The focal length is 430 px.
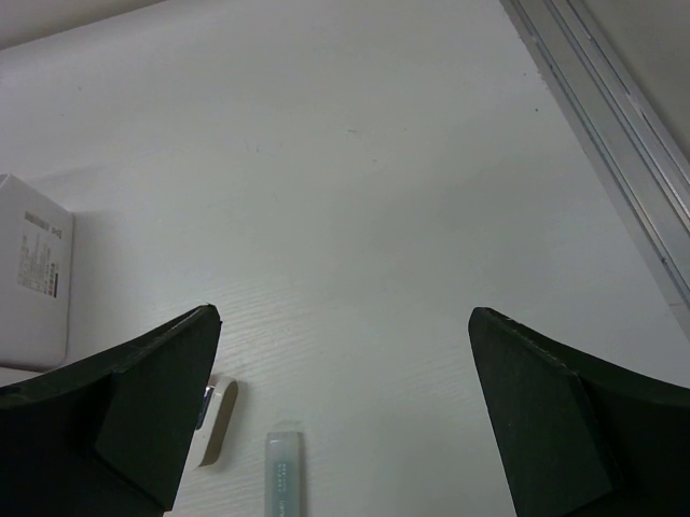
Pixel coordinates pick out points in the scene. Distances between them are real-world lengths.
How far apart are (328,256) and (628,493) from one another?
28.6cm

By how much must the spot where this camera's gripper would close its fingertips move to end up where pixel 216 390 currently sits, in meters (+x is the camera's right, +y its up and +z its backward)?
(-0.088, -0.073, -0.147)

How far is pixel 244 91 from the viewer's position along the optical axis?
1.359ft

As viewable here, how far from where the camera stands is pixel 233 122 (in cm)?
40.3

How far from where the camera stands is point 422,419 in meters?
0.296

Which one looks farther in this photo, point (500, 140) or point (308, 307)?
point (500, 140)

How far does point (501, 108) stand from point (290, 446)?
0.327 metres

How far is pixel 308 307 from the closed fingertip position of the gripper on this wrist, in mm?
186

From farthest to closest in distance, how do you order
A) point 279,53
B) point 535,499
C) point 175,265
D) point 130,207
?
point 279,53 > point 130,207 > point 175,265 > point 535,499

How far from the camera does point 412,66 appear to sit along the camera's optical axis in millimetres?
401

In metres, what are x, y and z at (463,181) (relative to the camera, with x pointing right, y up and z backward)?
(0.101, 0.063, -0.354)

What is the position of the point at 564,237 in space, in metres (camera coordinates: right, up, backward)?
(0.173, 0.015, -0.327)

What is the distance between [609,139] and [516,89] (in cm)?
9.0

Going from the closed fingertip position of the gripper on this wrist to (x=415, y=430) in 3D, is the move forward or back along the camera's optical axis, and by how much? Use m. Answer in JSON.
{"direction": "forward", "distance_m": 0.145}

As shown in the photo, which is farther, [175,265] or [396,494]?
[175,265]

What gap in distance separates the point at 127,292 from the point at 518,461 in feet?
1.103

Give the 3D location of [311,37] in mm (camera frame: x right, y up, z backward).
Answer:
(-31, 222, -427)

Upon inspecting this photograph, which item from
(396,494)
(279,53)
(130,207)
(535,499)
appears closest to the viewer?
(535,499)

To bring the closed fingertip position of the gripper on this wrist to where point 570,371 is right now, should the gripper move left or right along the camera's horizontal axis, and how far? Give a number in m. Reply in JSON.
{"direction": "right", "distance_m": 0.046}

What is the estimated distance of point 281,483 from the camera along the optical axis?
0.281 meters

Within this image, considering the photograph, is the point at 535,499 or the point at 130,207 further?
the point at 130,207

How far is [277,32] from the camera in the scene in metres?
0.435

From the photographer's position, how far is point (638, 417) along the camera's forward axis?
62 mm

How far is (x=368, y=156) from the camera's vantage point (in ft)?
1.223

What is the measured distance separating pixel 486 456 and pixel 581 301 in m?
0.131

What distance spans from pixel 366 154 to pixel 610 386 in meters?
0.320

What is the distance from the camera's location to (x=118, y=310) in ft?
1.152
